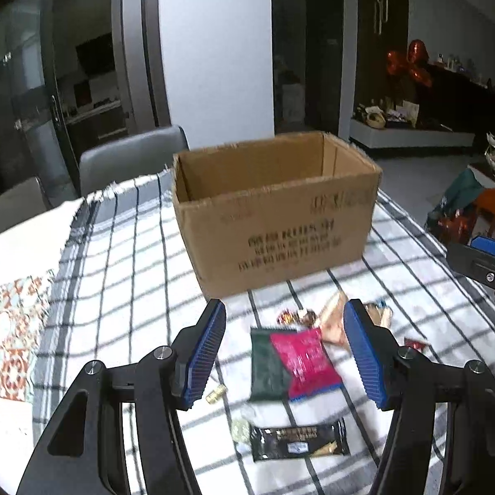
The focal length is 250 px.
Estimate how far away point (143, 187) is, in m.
0.569
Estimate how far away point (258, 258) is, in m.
0.292
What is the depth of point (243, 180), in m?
0.376
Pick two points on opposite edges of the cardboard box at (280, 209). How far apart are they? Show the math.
Actual size: about 20.2 cm
Opposite edges: (268, 138), (293, 278)
Size in the image = sqrt((293 - 268)^2 + (278 - 138)^2) = 142 px
